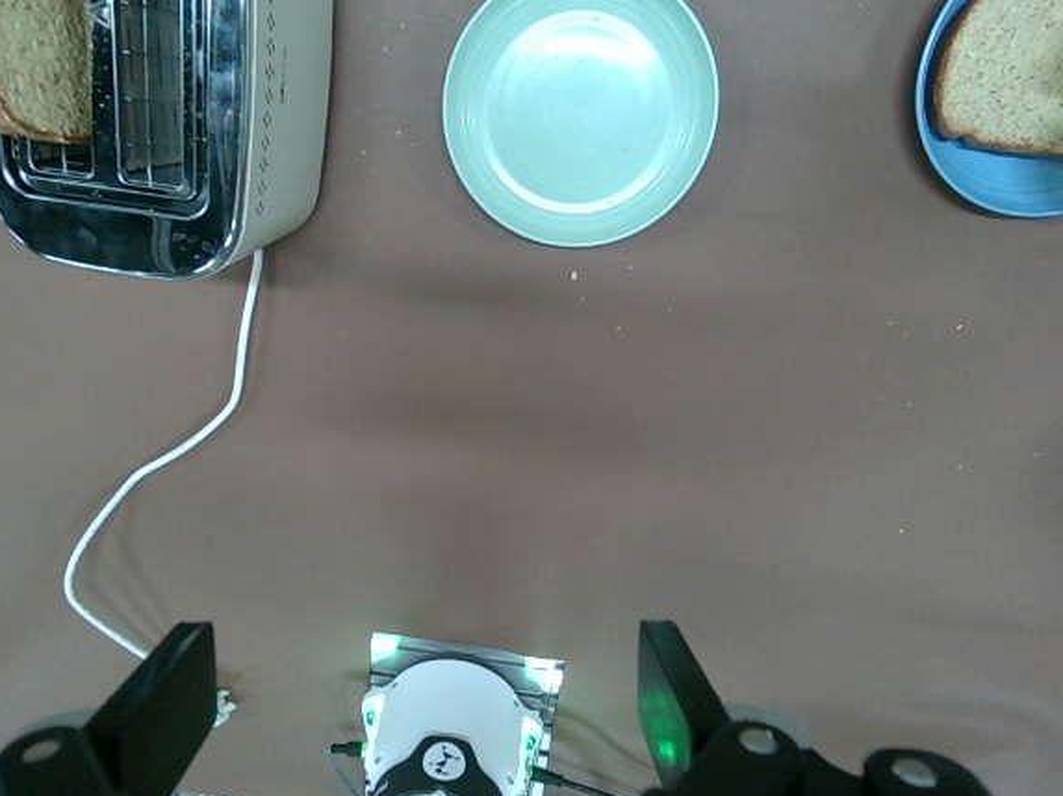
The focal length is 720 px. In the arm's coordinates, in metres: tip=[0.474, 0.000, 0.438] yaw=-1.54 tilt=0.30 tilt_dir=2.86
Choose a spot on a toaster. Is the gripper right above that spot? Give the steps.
Toaster: pixel (275, 78)
Where the gripper would land: (512, 237)
Error right in the image ~ -0.131 m
Error up in the image ~ 0.123 m
Image right, in the arm's axes = (cos(yaw), sin(yaw)) = (cos(-1.54), sin(-1.54)) = (0.031, -1.000)
Image up, in the arm's axes = (-sin(yaw), cos(yaw)) = (1.000, 0.031)
Move = error right * image right + error up * image up = -0.131 * (0.031, -1.000) + 0.123 * (1.000, 0.031) = (0.119, 0.135) m
Goal = tip + move = (0.474, 0.000) + (0.119, 0.135) = (0.593, 0.135) m
Length of the move = sqrt(0.119**2 + 0.135**2) = 0.180 m
Lined up (within 0.02 m)? 0.180 >= 0.02, so no
